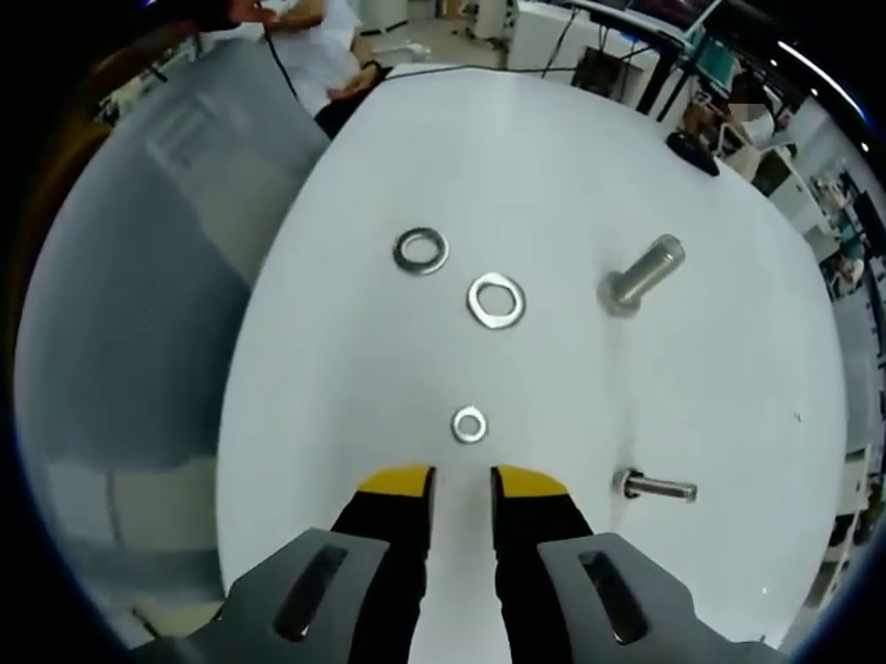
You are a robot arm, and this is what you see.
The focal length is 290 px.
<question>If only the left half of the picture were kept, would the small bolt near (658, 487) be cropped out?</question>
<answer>yes</answer>
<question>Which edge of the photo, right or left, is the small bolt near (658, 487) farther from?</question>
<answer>left</answer>
